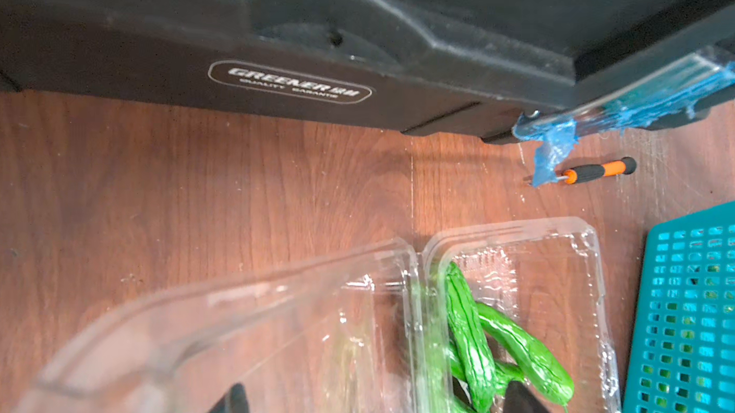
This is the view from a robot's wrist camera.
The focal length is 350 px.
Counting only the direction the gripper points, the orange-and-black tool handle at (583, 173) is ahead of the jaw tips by 8.0 in.
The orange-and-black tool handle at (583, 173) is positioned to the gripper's right.
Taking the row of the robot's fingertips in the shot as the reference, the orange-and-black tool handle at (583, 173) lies above it.
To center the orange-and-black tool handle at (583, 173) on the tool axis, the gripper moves 6.6 in right and 1.3 in down.
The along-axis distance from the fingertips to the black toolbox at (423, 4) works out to 1.2 in.
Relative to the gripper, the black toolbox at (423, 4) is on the right.
